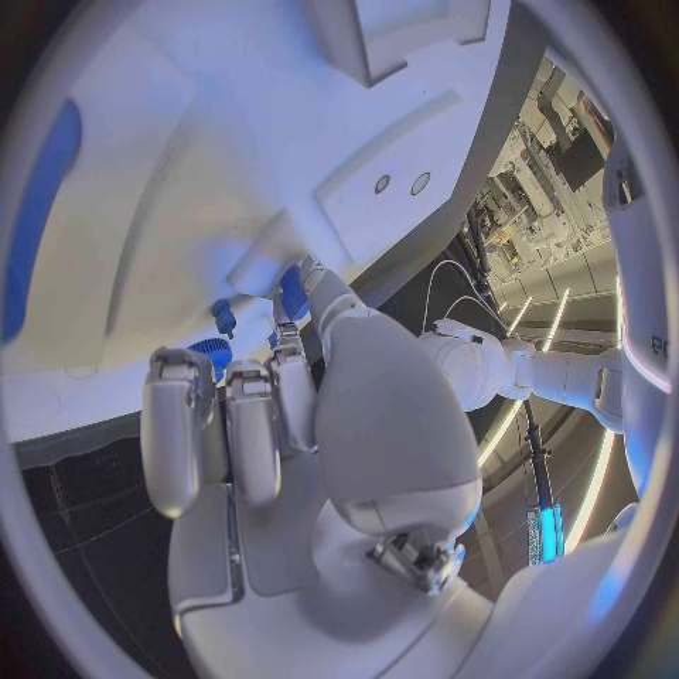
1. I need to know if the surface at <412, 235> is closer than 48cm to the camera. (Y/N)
Y.
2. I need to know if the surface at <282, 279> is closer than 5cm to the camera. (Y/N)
N.
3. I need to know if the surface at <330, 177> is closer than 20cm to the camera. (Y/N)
Y.
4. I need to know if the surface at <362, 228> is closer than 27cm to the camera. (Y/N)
Y.
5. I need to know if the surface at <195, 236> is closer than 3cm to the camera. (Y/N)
N.
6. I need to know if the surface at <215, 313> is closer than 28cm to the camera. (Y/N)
Y.
